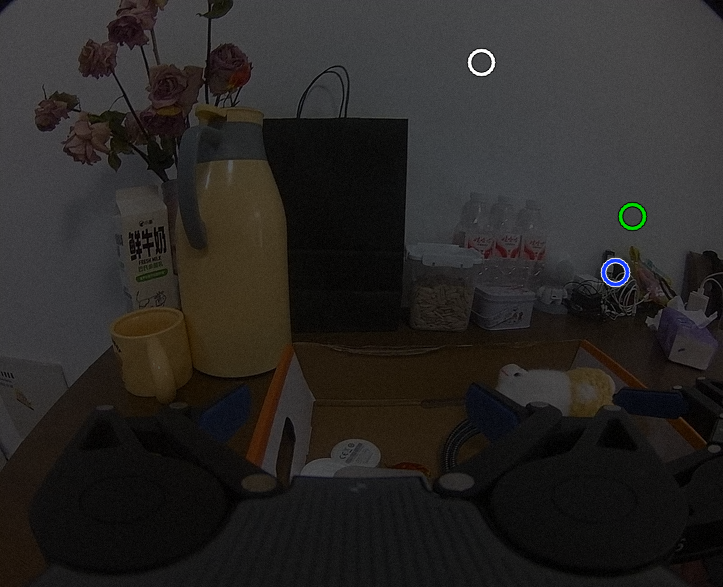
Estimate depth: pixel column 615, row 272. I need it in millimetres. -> 647
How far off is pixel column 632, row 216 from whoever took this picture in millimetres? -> 658
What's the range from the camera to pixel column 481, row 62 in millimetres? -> 521
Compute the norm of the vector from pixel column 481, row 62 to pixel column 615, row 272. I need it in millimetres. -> 573
